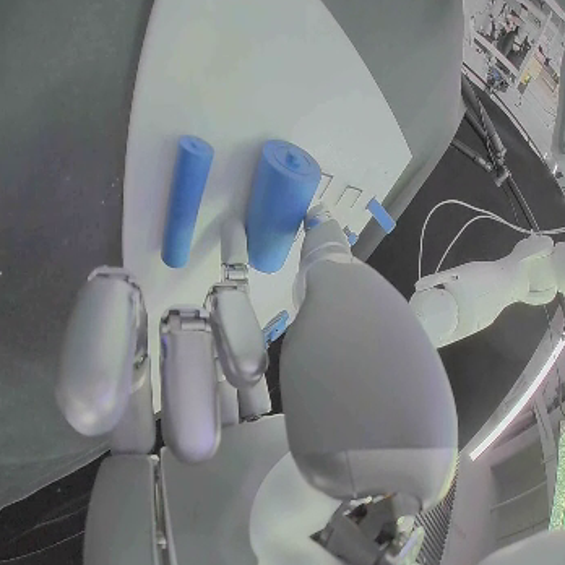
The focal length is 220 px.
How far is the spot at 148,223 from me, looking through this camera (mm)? About 85 mm.
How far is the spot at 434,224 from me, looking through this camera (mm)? About 640 mm.
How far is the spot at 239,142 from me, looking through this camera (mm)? About 93 mm.
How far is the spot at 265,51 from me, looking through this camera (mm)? About 69 mm.
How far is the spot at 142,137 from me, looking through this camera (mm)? About 60 mm.
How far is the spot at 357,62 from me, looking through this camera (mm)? About 103 mm.
